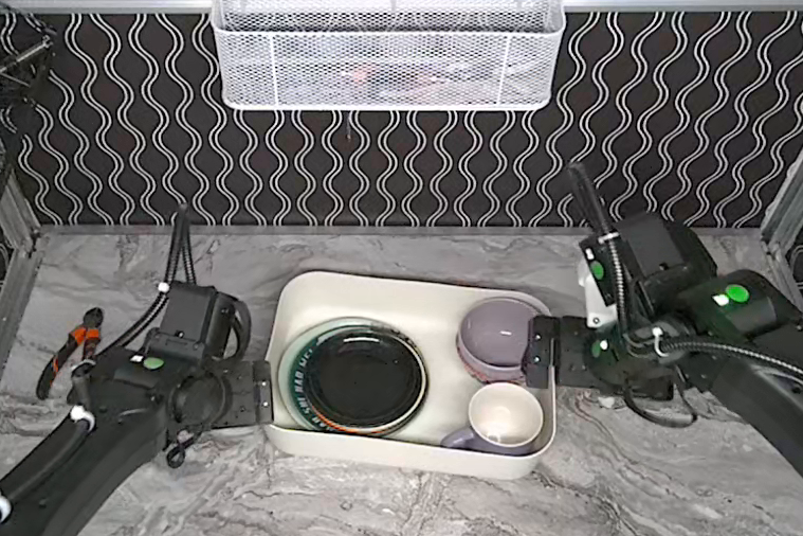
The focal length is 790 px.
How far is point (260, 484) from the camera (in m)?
0.96
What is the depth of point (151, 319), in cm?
69.9
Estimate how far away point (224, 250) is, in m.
1.21
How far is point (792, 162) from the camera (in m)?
1.17
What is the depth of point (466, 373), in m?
1.03
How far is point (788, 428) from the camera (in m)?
0.50
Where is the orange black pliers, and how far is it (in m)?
(93, 315), 1.112 m
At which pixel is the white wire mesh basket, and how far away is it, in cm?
(485, 50), 96.3 cm
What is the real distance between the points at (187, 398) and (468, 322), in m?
0.47
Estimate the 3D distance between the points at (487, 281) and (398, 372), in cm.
25.9
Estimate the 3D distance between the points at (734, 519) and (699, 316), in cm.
50.9
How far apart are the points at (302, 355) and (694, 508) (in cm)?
51.8
